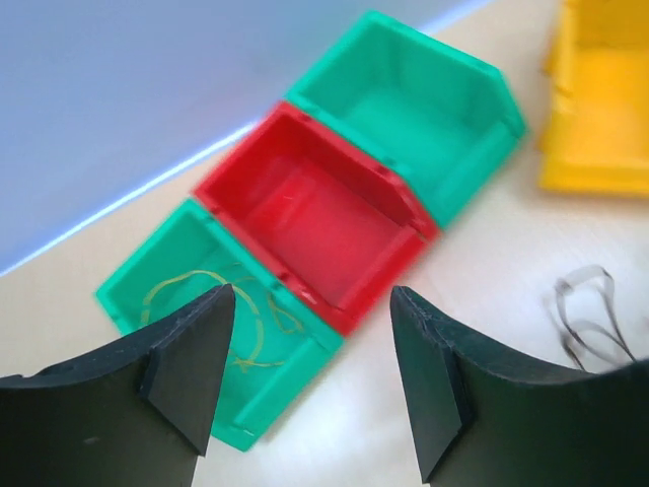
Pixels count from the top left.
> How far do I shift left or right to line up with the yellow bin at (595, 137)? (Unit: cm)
right 24.6 centimetres
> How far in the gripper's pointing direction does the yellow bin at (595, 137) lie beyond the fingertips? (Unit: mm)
216 millimetres
